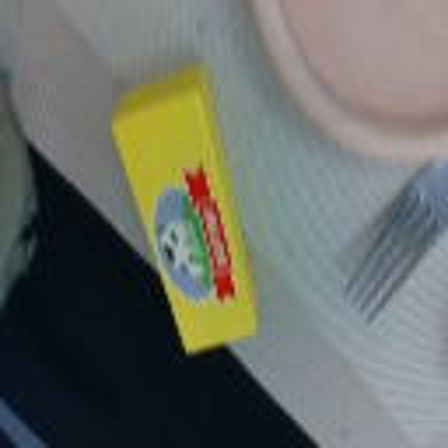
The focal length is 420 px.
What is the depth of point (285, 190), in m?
0.185
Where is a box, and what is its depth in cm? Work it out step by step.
Pixel: (166, 134)
Edge pixels: (143, 222), (231, 200)
Apparent size = √((231 - 143)² + (222 - 200)²) = 91 px
Actual size ≈ 3.7 cm
Depth = focal length × actual size / apparent size = 420 × 3.7 / 91 = 17.1 cm
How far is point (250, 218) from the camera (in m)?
0.191
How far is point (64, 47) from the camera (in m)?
0.164
